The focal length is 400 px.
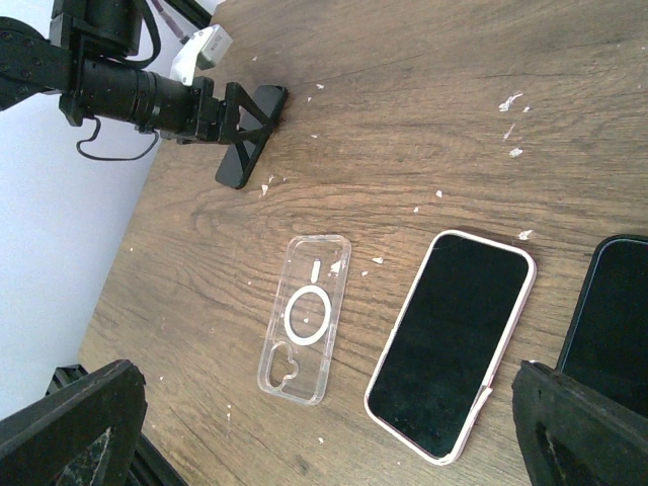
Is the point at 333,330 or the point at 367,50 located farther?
the point at 367,50

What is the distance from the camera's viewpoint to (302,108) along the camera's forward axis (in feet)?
1.578

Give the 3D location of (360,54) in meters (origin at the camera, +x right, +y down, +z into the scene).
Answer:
(0.044, -0.213, 0.444)

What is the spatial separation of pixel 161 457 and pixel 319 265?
0.957ft

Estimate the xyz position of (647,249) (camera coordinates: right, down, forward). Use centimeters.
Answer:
(18.3, 0.4, 21.9)

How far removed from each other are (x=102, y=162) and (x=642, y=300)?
785mm

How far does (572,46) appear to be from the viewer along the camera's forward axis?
0.292 meters

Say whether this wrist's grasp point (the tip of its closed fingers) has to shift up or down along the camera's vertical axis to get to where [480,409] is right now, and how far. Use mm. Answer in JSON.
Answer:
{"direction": "down", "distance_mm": 71}

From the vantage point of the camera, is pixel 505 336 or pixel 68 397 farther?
pixel 505 336

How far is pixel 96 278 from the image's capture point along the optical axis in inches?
28.95

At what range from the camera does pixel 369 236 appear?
357mm

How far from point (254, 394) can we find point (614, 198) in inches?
13.20

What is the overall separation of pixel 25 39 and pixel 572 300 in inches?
17.64

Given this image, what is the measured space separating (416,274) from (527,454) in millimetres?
217

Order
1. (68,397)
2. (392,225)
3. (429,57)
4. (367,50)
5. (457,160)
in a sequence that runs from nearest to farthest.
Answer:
(68,397) < (457,160) < (392,225) < (429,57) < (367,50)

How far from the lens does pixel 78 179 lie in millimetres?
692

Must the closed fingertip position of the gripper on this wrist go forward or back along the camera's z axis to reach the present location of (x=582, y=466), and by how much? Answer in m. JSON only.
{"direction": "back", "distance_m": 0.019}

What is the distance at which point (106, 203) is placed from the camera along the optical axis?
731mm

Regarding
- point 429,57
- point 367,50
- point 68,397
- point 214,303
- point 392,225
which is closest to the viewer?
point 68,397

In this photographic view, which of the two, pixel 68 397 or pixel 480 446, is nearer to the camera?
pixel 68 397

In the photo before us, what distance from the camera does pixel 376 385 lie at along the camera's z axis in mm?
293

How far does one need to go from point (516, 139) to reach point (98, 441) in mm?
314

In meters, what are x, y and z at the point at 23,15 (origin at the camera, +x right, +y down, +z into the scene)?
(-0.464, -0.353, 0.610)

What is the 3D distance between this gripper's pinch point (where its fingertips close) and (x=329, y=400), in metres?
0.254

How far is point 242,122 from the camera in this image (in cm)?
53.9

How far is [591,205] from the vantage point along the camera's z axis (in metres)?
0.252

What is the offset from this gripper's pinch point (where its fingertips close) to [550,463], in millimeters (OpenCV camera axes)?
(45, 11, -15)
